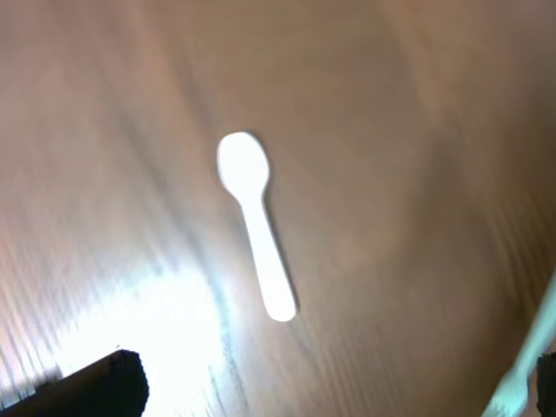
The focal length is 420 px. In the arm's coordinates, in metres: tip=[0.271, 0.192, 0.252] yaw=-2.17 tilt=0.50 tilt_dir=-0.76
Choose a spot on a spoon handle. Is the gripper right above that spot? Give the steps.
Spoon handle: at (275, 288)
Spot straight below the gripper: (306, 277)
Error right in the image: about -0.027 m
Error up in the image: about -0.009 m
Image right, in the arm's axes = (cos(yaw), sin(yaw)) = (cos(-2.17), sin(-2.17)) = (-0.564, -0.826)
Image up, in the arm's axes = (-sin(yaw), cos(yaw)) = (0.826, -0.564)
Move = error right * image right + error up * image up = -0.027 * (-0.564, -0.826) + (-0.009) * (0.826, -0.564) = (0.008, 0.027) m
Target = tip + move = (0.271, 0.192) + (0.008, 0.027) = (0.279, 0.219) m
Length of the move = sqrt(0.008^2 + 0.027^2) = 0.028 m
Lined up (within 0.02 m)? 0.028 >= 0.02, so no
